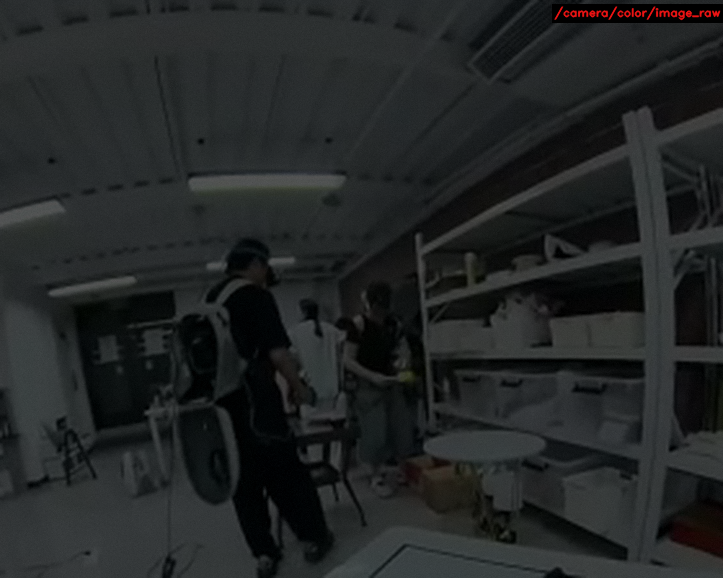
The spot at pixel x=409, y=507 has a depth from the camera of 7.5 feet.
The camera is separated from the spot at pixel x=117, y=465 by 12.6 feet.
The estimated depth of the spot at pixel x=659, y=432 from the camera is 4.1 feet.
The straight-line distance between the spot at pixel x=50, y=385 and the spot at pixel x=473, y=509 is 18.2 feet.
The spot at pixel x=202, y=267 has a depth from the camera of 18.1 feet.
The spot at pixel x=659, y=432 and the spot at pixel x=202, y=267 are 18.1 feet apart.
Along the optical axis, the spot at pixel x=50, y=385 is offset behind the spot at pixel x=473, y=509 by 8.0 feet.
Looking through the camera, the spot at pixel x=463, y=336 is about 8.4 feet away.
